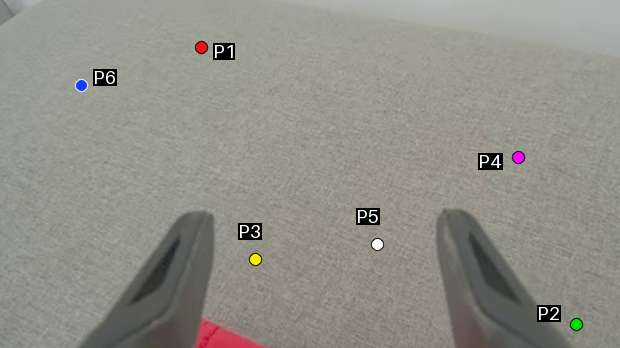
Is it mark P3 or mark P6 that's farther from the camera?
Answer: Mark P6
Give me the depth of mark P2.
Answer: 22.7 centimetres
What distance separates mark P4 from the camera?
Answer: 29.5 centimetres
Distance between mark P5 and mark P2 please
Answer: 9.3 centimetres
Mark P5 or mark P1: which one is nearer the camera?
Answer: Mark P5
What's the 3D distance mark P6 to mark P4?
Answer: 31.0 centimetres
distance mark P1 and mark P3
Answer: 21.2 centimetres
